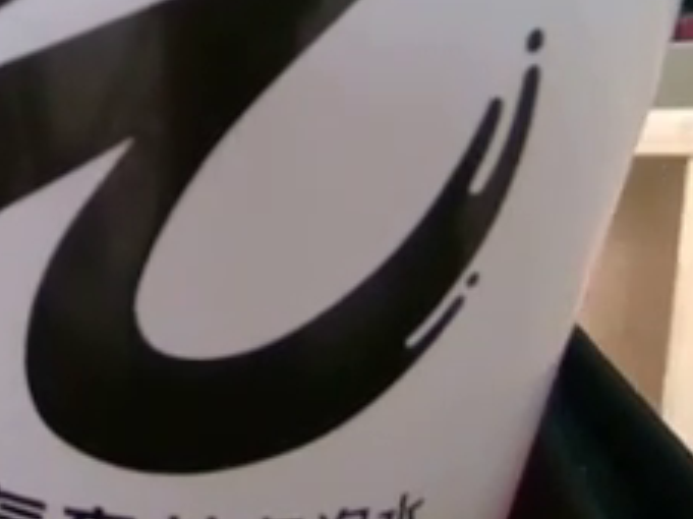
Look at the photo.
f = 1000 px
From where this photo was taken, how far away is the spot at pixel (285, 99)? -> 59 mm
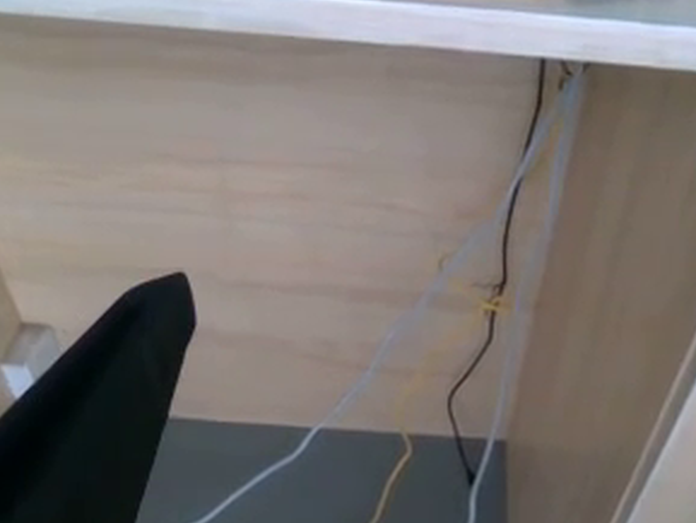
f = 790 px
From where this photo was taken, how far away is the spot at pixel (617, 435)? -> 607 mm
